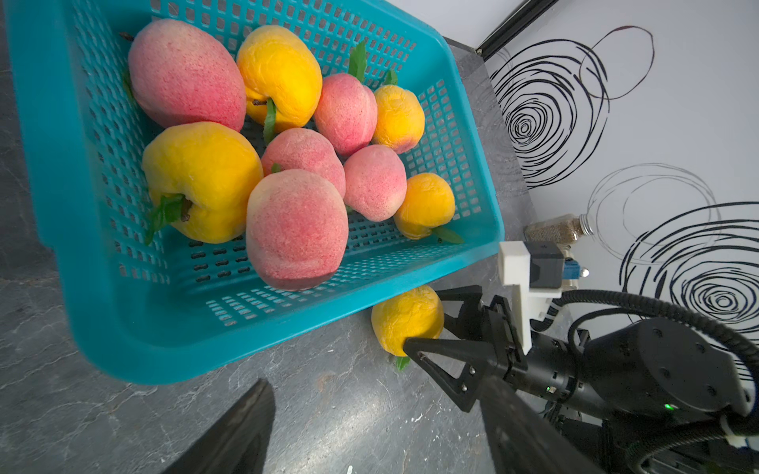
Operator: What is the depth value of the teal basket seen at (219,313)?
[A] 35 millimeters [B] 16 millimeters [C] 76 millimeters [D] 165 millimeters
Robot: D
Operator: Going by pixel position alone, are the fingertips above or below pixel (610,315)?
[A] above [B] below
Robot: B
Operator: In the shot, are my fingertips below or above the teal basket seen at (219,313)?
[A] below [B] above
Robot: A
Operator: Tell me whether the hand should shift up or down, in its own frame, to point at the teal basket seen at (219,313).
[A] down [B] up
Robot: A
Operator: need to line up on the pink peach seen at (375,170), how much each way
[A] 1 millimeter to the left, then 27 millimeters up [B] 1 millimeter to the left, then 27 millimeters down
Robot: A
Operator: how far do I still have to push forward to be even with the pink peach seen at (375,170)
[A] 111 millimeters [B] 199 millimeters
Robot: B
